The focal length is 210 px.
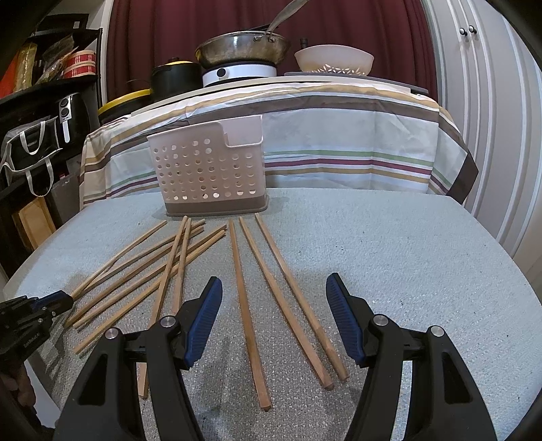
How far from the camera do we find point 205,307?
8.5cm

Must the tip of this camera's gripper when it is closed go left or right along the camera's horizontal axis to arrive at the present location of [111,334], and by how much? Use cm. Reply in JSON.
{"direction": "left", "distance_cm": 6.5}

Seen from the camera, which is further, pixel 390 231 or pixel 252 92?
pixel 252 92

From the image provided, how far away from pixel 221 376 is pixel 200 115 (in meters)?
0.522

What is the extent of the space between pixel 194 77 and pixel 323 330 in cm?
85.4

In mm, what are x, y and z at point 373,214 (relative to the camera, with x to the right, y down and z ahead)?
(155, -22, 293)

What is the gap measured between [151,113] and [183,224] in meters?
0.458

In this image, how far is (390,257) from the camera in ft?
0.684

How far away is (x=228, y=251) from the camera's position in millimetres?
244

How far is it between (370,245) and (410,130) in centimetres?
33.9

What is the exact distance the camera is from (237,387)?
0.365 feet

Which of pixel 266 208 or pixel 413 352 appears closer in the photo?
pixel 413 352

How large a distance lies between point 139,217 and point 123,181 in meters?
0.368

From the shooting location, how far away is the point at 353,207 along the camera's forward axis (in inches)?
12.41

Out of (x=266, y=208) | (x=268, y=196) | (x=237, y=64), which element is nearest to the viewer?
(x=266, y=208)

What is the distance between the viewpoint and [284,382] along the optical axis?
0.114m

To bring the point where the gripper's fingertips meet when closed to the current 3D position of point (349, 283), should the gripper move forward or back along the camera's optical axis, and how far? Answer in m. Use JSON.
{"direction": "forward", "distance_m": 0.058}

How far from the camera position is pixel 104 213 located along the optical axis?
0.391m

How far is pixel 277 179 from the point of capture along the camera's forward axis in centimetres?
49.7

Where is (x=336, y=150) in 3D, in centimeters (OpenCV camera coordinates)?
(14.6, -18.0, 43.5)

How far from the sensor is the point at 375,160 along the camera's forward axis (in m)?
0.429

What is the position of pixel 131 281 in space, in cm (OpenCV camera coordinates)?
(-17.0, 6.3, 20.3)

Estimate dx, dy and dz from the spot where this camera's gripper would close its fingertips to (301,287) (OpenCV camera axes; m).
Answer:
(0.026, 0.019, 0.059)

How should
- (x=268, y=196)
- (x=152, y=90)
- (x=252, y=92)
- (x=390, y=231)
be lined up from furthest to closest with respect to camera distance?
(x=152, y=90) > (x=252, y=92) > (x=268, y=196) > (x=390, y=231)

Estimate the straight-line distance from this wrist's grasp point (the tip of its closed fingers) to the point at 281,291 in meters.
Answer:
0.062

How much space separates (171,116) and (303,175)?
1.272 ft
